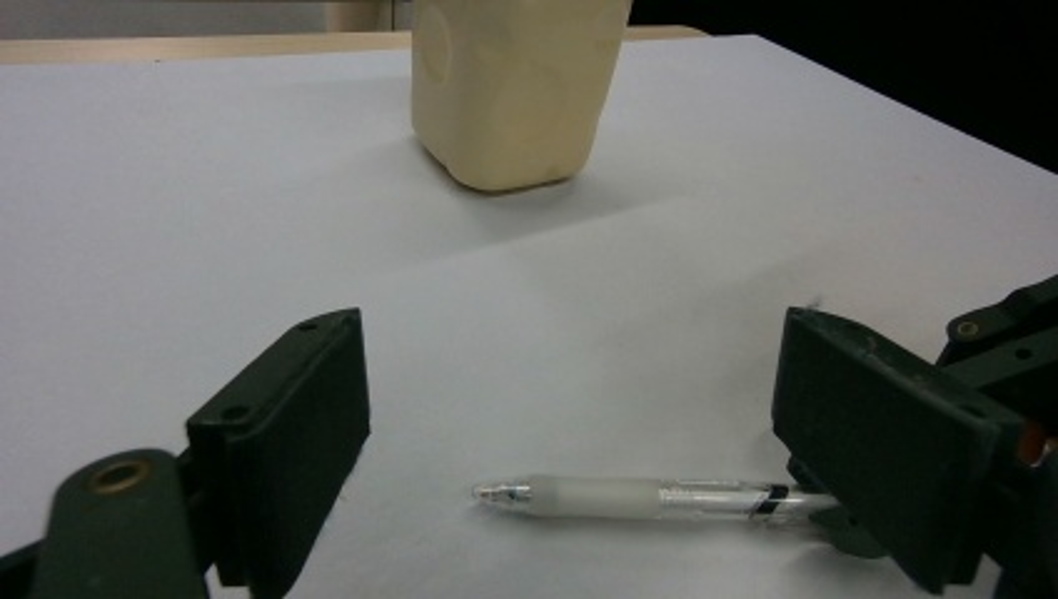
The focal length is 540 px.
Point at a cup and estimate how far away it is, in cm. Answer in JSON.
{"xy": [520, 81], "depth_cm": 23.5}
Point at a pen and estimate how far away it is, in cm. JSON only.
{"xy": [637, 497], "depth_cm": 16.0}
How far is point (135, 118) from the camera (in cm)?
28.2
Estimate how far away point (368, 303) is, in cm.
21.3
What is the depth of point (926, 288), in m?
0.29
